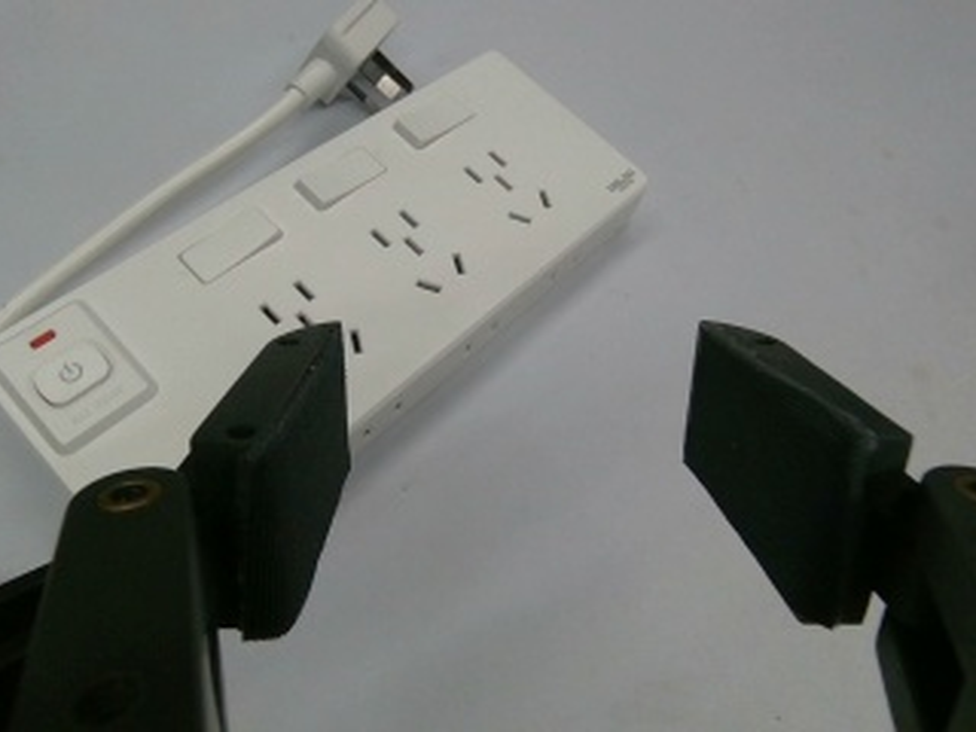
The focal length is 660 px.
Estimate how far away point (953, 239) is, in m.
0.301
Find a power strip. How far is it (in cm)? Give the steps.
Pixel: (419, 227)
Edge pixels: (50, 466), (603, 143)
Apparent size = √((603 - 50)² + (466 - 143)²) = 640 px
True size ≈ 20.7 cm
Distance from the camera = focal length · true size / apparent size = 660 · 20.7 / 640 = 21.3 cm
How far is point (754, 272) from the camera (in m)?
0.269
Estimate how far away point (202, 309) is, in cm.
19.2
